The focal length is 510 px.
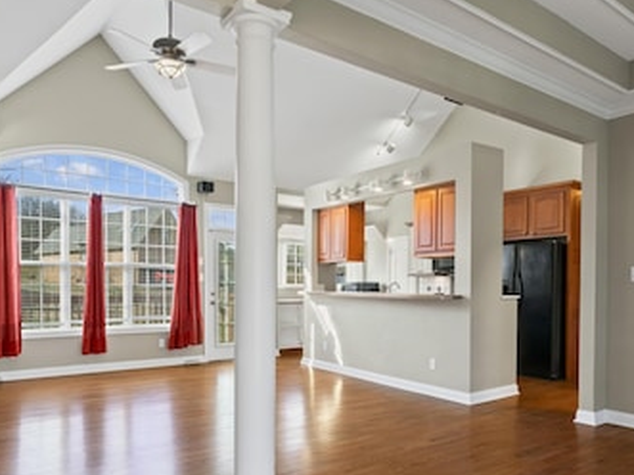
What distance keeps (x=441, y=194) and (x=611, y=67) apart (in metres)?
2.01

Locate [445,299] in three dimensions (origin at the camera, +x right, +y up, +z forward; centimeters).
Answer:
(133, -67, 522)

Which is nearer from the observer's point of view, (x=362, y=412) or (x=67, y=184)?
(x=362, y=412)

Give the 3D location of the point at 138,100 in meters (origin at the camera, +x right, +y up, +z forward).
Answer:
(-2.49, 1.86, 7.51)

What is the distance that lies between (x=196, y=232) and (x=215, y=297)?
104 cm

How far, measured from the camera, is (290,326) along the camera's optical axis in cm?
898

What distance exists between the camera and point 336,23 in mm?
2877

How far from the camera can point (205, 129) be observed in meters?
7.18

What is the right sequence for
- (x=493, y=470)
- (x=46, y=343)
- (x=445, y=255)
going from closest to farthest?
(x=493, y=470)
(x=445, y=255)
(x=46, y=343)

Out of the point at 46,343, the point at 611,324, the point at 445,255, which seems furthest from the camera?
the point at 46,343

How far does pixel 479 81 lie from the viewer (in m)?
3.54

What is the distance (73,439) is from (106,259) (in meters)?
3.77

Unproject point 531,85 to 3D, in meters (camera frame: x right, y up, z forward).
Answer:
(1.58, 1.09, 3.91)

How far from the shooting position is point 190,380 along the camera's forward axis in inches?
246

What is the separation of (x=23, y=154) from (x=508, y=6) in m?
5.86

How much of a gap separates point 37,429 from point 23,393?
167cm

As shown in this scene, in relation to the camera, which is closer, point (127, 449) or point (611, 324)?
point (127, 449)

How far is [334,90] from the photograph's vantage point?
651cm

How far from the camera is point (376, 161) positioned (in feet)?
26.0

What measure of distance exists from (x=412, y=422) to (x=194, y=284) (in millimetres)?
4351

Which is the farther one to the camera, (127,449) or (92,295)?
(92,295)

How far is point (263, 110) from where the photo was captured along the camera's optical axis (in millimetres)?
2465

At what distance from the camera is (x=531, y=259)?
6.49 m
